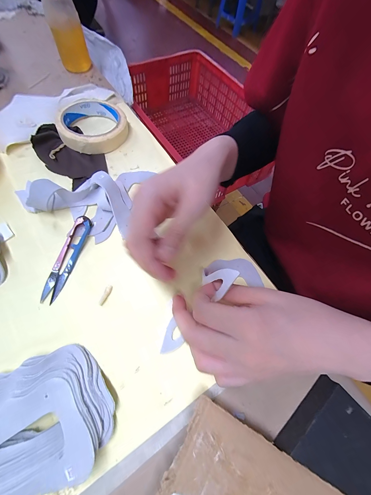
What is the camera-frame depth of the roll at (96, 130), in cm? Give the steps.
Edge pixels: (55, 125), (128, 125)
True span across the line of sight ≈ 11.1 cm
Span in the image = 128 − 55 = 73 px
Focal length ≈ 220 px
Depth = focal length × true span / span in the image = 220 × 11.1 / 73 = 33.5 cm
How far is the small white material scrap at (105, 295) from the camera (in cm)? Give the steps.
Edge pixels: (111, 285), (100, 306)
True span across the line of sight ≈ 2.5 cm
Span in the image = √((111 − 100)² + (306 − 285)²) = 24 px
Depth = focal length × true span / span in the image = 220 × 2.5 / 24 = 22.9 cm
